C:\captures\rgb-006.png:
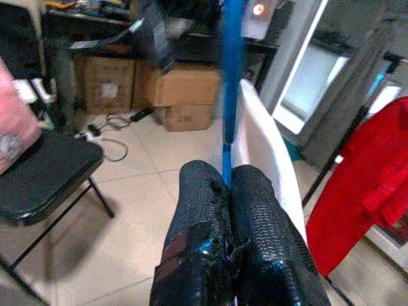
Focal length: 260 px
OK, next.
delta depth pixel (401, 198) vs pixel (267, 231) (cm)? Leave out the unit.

58.9

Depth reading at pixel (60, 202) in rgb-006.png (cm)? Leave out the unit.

75.4

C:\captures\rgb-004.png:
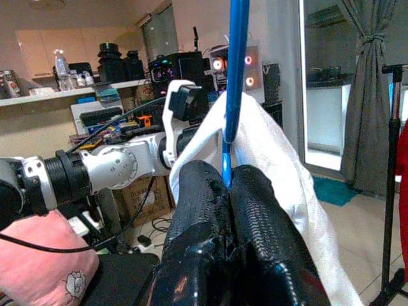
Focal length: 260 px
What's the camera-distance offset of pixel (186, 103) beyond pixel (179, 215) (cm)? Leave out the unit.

23.5

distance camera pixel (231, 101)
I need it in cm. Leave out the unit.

8.2

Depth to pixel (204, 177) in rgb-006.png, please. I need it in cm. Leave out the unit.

8.0

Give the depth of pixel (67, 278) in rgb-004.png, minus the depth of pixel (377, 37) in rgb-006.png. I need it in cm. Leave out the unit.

-54.2

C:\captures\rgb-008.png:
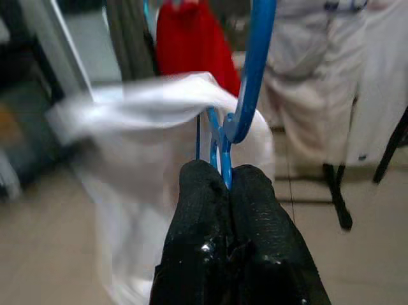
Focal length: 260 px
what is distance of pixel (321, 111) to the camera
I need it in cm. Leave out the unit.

73.1

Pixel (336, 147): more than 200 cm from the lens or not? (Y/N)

N

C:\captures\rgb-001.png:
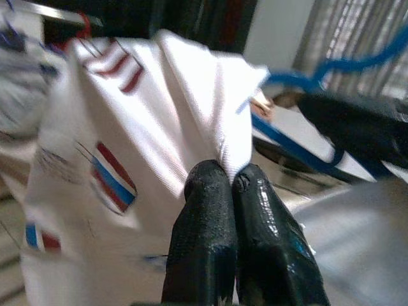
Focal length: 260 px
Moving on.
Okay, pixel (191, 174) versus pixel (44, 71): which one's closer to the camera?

pixel (191, 174)

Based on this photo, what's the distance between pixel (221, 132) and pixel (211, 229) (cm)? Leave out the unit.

4.1

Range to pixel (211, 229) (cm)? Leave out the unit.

6.0

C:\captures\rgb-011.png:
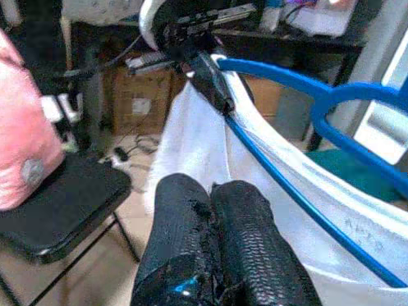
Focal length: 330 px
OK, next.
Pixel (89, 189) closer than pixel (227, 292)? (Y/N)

N

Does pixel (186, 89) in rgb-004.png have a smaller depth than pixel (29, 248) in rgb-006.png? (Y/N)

Y

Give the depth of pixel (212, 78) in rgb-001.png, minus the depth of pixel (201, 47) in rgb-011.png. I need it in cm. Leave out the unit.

-18.8

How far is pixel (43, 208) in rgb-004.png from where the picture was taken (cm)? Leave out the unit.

29.7

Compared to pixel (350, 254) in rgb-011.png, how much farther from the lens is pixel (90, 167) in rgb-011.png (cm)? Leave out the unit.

73.9

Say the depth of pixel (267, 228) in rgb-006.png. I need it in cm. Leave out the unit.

6.1

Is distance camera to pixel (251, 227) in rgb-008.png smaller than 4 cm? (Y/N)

N

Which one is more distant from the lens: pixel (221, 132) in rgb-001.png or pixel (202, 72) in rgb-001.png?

pixel (202, 72) in rgb-001.png

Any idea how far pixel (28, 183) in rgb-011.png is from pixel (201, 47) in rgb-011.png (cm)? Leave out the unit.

68.3

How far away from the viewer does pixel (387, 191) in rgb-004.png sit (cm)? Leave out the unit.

85.9

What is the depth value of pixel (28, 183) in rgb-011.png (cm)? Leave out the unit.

80.1

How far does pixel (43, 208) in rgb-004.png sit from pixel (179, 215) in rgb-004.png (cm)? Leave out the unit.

29.7

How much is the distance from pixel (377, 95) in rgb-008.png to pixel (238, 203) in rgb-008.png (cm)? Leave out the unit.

84.0

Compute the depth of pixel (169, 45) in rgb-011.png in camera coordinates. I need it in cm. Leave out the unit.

30.6

